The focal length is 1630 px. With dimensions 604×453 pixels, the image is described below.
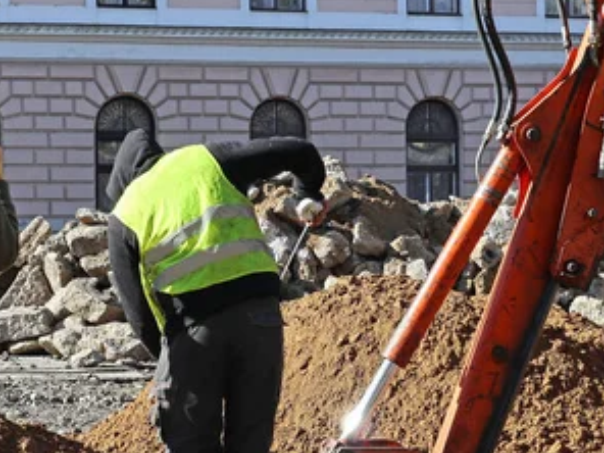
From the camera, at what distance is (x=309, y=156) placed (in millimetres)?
5535

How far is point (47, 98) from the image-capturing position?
29295mm

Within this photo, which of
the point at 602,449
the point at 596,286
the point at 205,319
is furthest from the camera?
the point at 596,286

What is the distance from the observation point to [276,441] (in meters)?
8.88

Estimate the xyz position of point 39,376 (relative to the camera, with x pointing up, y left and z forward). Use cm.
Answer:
(-151, 264, 1625)

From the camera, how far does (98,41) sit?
1167 inches

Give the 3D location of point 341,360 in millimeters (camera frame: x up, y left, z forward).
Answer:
(-762, -227, 9279)

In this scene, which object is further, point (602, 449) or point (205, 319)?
point (602, 449)

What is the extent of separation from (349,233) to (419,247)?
2.80 feet

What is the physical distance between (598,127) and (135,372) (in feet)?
37.9

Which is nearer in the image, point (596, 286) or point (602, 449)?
point (602, 449)

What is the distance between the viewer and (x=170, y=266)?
5470 millimetres

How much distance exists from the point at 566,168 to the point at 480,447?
1010mm

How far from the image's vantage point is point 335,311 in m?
9.77

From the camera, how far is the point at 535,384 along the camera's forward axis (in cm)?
879

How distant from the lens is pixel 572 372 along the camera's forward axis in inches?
349

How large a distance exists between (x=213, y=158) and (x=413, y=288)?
4807 mm

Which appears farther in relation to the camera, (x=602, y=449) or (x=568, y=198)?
(x=602, y=449)

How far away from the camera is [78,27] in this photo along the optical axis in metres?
29.5

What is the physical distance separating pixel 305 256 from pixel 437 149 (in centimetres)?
1313

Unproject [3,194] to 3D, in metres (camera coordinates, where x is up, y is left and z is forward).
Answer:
(0.11, 1.00, 5.38)

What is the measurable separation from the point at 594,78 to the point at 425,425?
3.28 meters

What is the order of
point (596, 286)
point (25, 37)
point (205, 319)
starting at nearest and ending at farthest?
point (205, 319) → point (596, 286) → point (25, 37)
